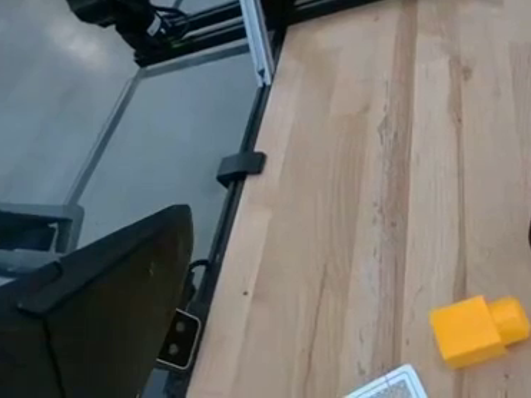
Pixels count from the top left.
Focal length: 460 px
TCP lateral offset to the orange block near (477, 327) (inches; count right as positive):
3.6
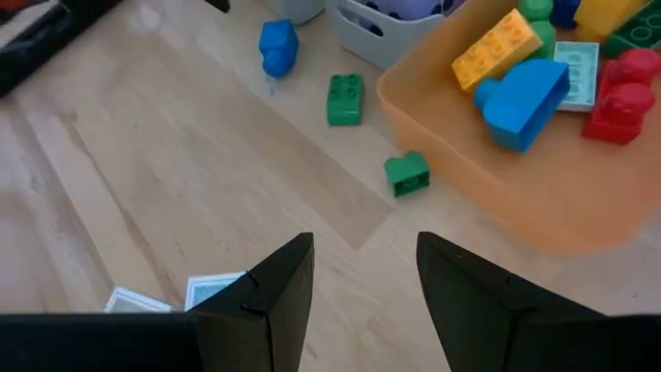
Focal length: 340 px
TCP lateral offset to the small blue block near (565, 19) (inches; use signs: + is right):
7.8
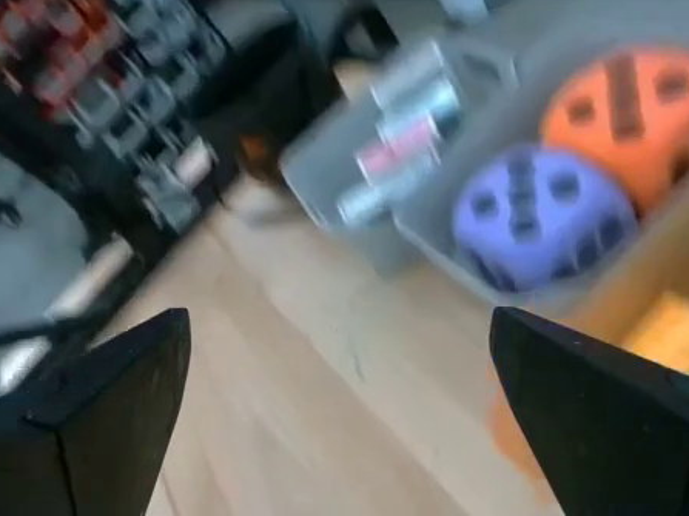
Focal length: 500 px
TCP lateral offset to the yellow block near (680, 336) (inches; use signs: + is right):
7.7
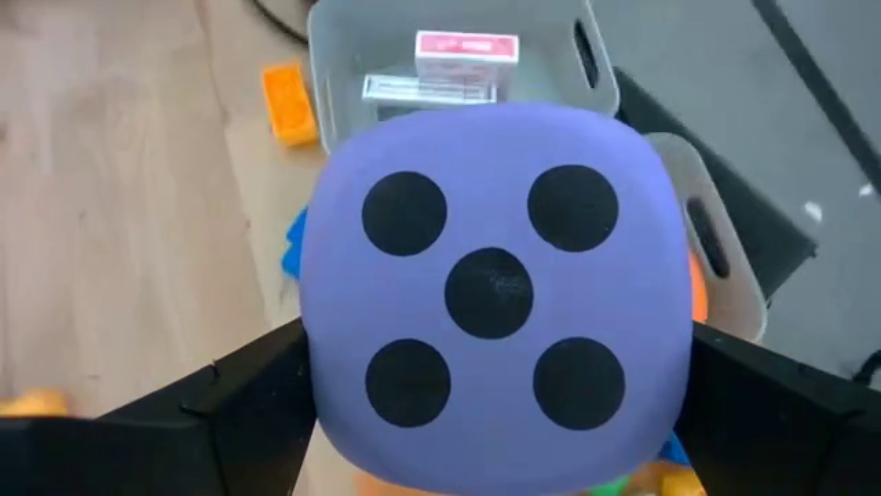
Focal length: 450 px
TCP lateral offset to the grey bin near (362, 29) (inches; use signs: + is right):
-2.8
